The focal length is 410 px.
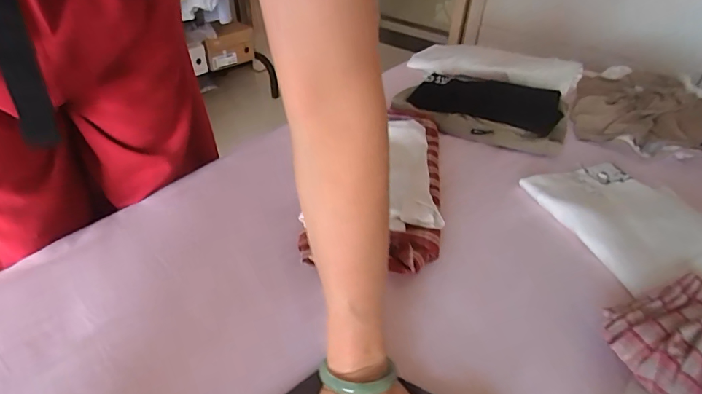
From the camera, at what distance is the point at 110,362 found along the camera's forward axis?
0.369 m

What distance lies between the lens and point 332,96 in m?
0.273

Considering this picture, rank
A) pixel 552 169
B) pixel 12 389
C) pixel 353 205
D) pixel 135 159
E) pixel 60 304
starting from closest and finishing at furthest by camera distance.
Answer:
pixel 353 205 < pixel 12 389 < pixel 60 304 < pixel 135 159 < pixel 552 169

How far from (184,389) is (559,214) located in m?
0.495

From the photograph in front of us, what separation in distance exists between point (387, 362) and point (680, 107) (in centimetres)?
79.0

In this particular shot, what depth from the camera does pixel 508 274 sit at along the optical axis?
494mm

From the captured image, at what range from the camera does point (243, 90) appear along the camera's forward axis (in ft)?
6.713

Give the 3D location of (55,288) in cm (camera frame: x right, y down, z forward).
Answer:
(-32.2, 10.0, 43.1)

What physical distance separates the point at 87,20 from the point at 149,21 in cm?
5.9

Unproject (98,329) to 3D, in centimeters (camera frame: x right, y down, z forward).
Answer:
(-25.5, 13.4, 39.6)

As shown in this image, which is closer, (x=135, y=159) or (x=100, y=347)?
(x=100, y=347)

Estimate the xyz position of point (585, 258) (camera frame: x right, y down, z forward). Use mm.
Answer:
(286, 78, 505)

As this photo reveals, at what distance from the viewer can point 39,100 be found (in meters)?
0.391

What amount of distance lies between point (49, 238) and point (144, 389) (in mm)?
259

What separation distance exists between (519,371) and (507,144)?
399mm

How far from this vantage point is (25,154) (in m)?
0.460

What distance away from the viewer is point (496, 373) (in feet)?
1.274

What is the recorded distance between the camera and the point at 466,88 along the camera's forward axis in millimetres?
869

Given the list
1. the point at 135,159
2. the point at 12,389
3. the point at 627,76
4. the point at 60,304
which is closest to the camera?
the point at 12,389

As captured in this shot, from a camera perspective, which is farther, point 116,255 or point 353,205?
point 116,255

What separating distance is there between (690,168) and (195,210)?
0.775m

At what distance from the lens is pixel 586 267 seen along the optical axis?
49.5cm

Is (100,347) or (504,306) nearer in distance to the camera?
(100,347)
